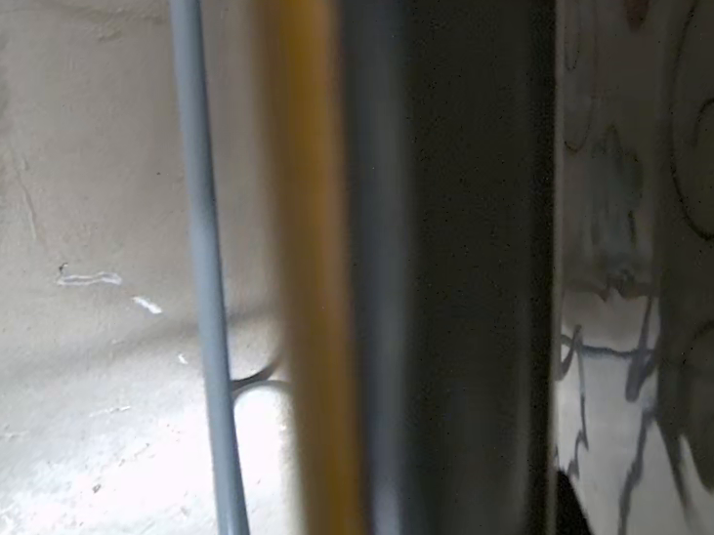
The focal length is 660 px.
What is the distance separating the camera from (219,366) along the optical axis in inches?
10.31

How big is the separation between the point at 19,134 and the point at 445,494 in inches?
7.78

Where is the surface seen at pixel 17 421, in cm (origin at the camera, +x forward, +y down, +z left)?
(24.3, 4.1, 10.2)

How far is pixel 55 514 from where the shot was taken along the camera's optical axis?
25.8cm

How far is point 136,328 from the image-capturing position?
0.247 metres

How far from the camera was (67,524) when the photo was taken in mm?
261

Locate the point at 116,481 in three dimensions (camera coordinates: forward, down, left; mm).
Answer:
(262, 65, 77)

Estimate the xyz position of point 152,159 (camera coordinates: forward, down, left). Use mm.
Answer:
(230, -35, 64)

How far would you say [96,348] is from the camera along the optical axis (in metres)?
0.245

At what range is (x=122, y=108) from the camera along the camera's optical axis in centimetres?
22.2

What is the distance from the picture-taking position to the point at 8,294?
0.752ft

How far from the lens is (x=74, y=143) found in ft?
0.725

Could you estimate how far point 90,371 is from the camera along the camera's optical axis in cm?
24.7

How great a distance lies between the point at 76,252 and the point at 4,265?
1.9 cm
